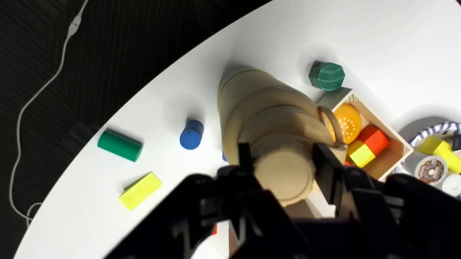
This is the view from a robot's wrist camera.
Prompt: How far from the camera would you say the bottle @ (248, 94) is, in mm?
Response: about 233 millimeters

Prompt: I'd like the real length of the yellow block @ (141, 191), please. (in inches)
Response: about 2.7 inches

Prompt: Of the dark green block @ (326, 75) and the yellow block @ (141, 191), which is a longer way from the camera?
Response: the yellow block

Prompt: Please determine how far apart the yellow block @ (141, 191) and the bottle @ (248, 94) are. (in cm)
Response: about 29.2 centimeters

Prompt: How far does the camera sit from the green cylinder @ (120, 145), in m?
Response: about 0.404 meters

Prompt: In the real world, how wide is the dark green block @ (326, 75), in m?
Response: about 0.050 meters

